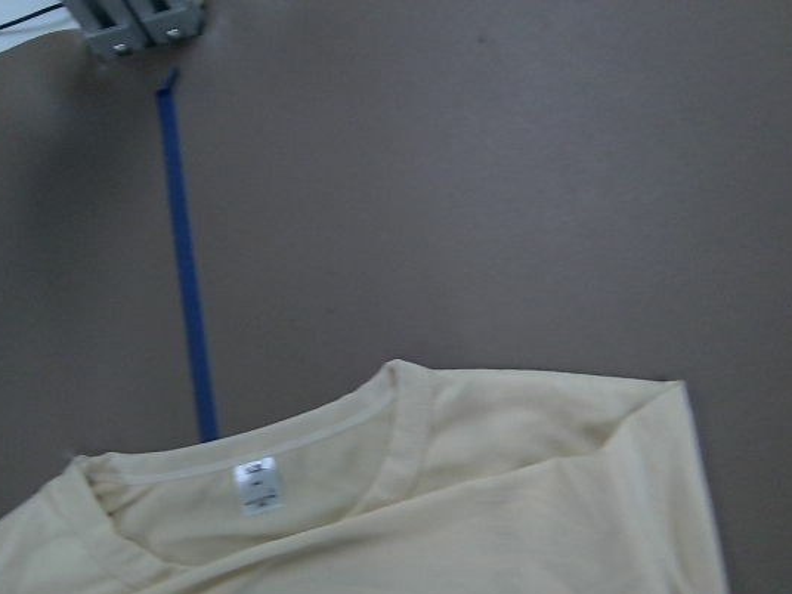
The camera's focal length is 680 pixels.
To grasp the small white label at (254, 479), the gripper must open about 2.1 cm.
